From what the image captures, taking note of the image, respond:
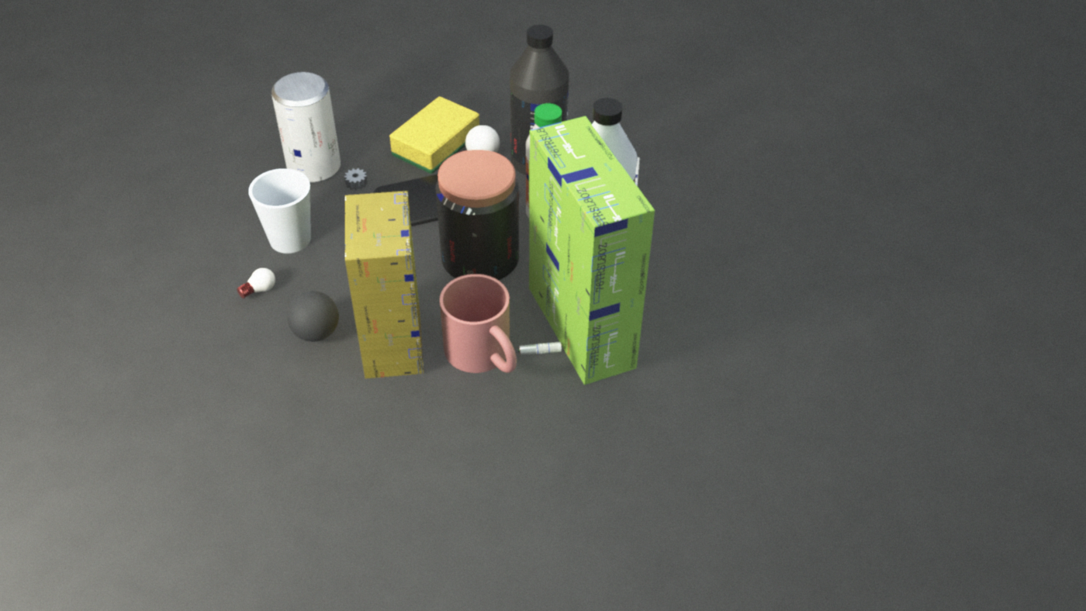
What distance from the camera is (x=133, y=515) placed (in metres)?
1.009

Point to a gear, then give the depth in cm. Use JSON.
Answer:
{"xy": [355, 179], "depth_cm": 132.3}

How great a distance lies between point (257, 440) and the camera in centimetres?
106.9

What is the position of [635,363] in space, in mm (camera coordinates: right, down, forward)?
(97, 60, 1131)

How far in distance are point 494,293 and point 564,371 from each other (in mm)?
109

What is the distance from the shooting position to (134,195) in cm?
131.7

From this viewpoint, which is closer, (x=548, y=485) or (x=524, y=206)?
(x=548, y=485)

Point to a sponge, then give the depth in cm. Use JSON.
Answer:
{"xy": [434, 134], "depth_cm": 135.3}

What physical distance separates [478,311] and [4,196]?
2.025ft

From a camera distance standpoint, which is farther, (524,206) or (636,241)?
(524,206)

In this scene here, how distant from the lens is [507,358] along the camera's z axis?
3.547 feet

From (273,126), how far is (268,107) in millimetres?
44

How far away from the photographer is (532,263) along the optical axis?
3.854 feet

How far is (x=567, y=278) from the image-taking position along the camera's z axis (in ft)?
3.527

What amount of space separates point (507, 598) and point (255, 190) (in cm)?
55.2

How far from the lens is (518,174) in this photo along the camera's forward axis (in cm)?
135.2

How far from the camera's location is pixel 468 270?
1.199m

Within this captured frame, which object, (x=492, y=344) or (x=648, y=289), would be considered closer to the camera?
(x=492, y=344)

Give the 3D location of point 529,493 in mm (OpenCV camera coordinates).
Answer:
(-13, 179, 1031)
